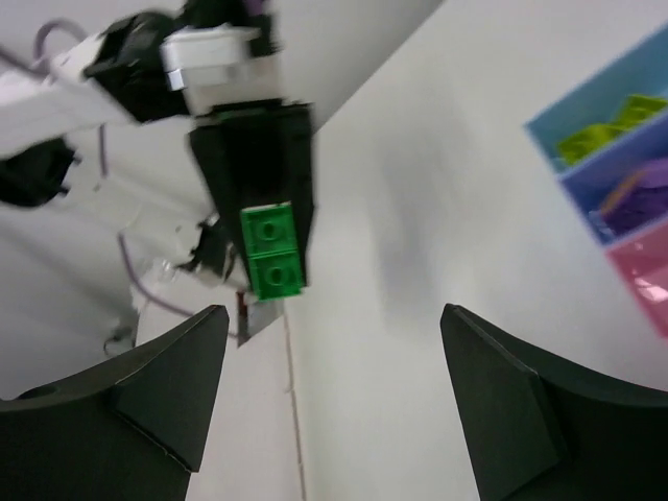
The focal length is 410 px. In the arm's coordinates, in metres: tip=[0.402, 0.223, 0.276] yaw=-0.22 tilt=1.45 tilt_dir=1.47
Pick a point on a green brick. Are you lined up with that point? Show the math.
Green brick: at (277, 277)
Going straight down, the gripper lands at: (580, 414)
Offset right in the picture ≈ -0.111 m
Offset up in the picture ≈ 0.079 m
Picture right, in the arm's axes = (cos(yaw), sin(yaw)) = (cos(-0.22), sin(-0.22)) = (0.976, -0.218)
Picture up, in the arm's axes = (-sin(yaw), cos(yaw)) = (0.218, 0.976)
Move = offset right × picture right + offset up × picture up = -0.111 × (0.976, -0.218) + 0.079 × (0.218, 0.976) = (-0.091, 0.101) m
Target = tip + move = (0.402, 0.223) + (-0.091, 0.101) = (0.311, 0.324) m
Distance to move = √((-0.091)² + 0.101²) = 0.136 m
Lined up (within 0.02 m)? 0.136 ≥ 0.02, so no
